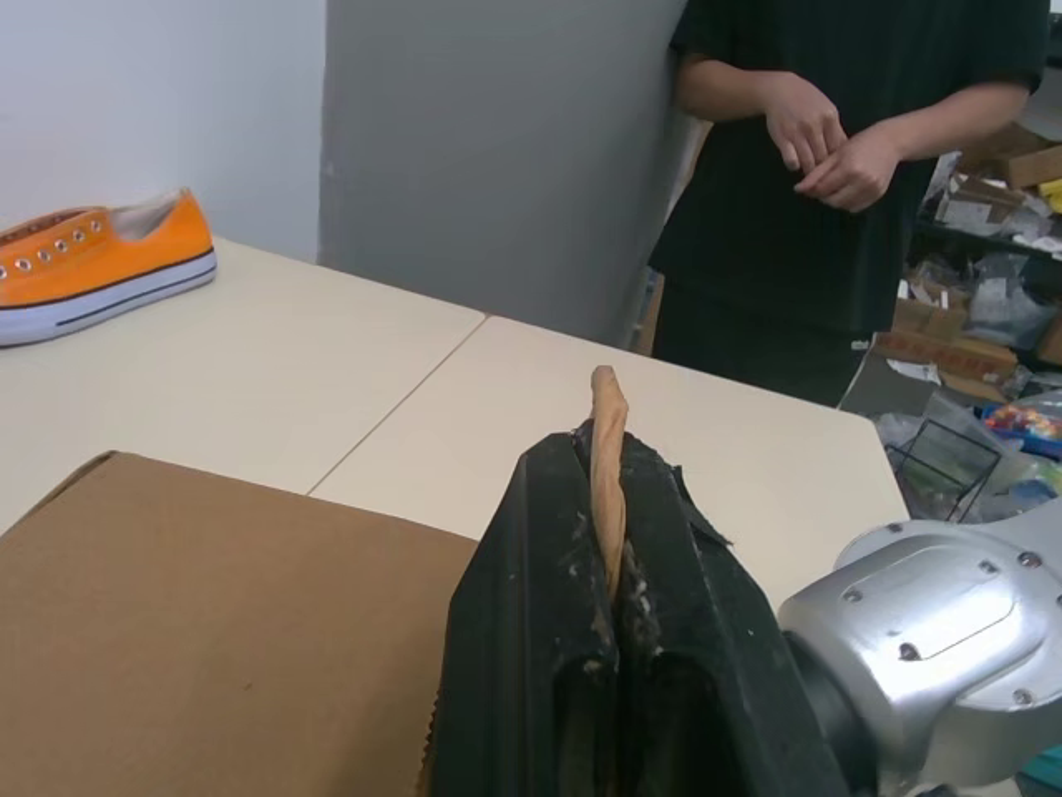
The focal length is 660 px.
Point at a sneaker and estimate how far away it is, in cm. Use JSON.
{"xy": [83, 266], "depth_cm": 50.5}
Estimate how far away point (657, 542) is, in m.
0.065
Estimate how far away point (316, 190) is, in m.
0.929
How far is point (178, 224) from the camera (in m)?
0.582
